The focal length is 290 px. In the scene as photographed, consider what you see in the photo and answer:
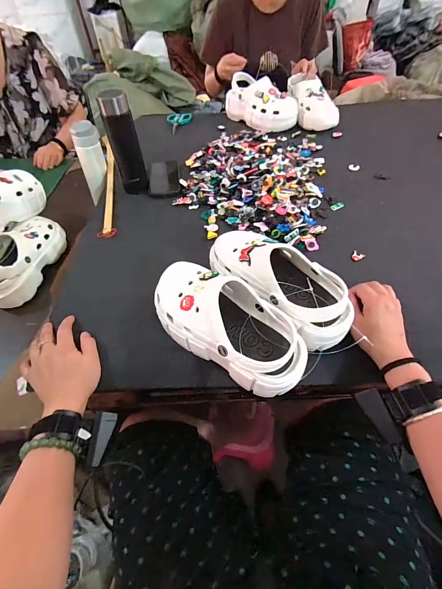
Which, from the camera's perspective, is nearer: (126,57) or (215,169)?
(215,169)

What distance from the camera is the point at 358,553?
1.309 ft

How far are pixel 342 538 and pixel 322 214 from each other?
22.38 inches

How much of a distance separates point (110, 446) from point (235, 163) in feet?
2.226

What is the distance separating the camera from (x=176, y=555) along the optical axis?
1.319 ft

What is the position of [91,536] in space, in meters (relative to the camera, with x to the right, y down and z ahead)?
(-0.273, 0.511, 0.609)

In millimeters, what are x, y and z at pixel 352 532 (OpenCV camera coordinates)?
(190, 345, 419)

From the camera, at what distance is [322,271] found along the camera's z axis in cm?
42.1

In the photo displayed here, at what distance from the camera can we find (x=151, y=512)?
0.438m

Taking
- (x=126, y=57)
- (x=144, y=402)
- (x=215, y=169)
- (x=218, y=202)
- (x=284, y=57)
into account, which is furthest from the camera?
(x=126, y=57)

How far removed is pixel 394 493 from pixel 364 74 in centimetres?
254.0

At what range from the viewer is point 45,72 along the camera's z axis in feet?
3.409

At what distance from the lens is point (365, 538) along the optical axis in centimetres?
41.1

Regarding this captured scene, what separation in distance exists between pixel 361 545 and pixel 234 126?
1055mm

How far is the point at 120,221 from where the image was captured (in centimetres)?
65.0

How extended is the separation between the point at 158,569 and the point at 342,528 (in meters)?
0.266

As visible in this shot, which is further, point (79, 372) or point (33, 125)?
point (33, 125)

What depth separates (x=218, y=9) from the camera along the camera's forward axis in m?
1.015

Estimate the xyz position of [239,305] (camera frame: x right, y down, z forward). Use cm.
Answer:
(2.8, 1.6, 42.8)

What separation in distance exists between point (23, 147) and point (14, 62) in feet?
0.889

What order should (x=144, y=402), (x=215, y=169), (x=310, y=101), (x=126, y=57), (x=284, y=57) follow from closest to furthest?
(x=144, y=402) → (x=215, y=169) → (x=310, y=101) → (x=284, y=57) → (x=126, y=57)

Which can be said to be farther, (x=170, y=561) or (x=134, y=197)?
(x=134, y=197)

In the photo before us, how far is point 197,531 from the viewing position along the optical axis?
430 millimetres
